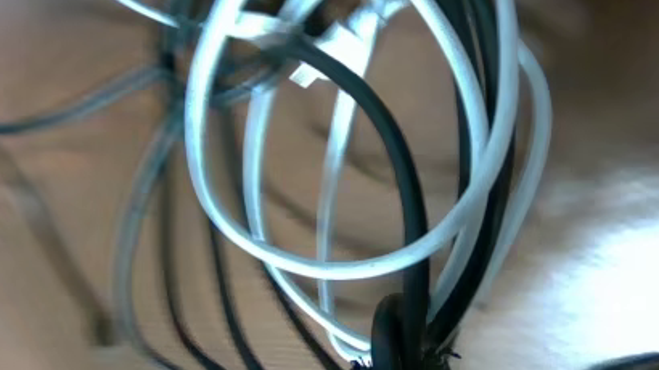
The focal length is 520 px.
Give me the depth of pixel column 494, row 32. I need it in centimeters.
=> About 11.4 centimeters from the camera.
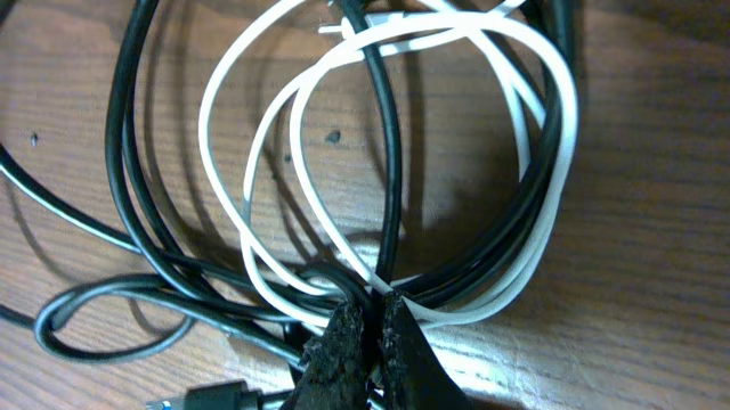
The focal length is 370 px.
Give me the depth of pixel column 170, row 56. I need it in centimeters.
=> About 13.2 centimeters from the camera.
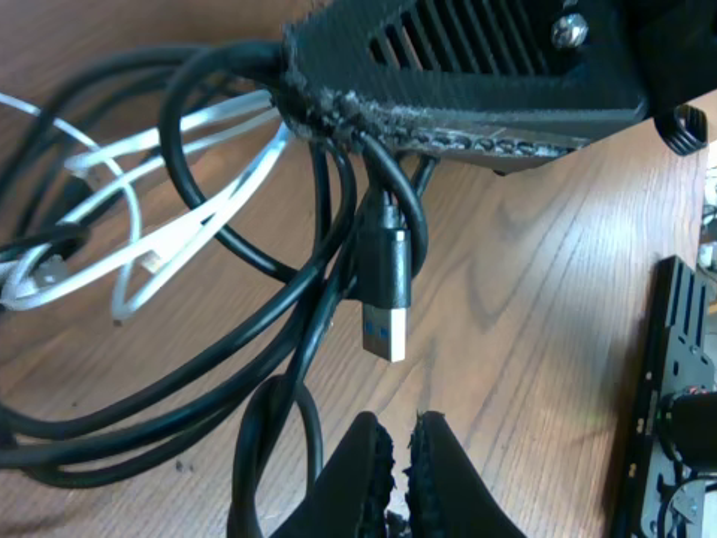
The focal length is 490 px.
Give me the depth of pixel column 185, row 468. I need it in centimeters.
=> About 25.9 centimeters from the camera.
